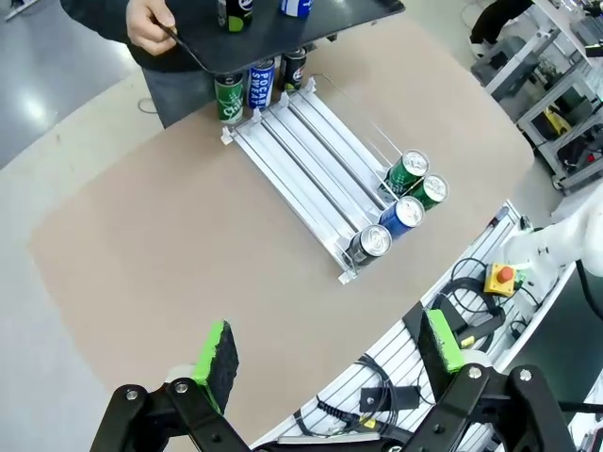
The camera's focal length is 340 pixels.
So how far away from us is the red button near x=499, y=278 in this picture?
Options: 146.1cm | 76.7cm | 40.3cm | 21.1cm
76.7cm
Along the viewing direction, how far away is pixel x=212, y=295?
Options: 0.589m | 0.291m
0.589m
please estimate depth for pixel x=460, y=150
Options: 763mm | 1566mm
763mm
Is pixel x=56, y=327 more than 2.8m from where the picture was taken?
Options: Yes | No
No
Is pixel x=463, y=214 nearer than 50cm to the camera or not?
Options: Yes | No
No
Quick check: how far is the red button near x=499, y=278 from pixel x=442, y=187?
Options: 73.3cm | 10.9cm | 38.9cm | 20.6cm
38.9cm
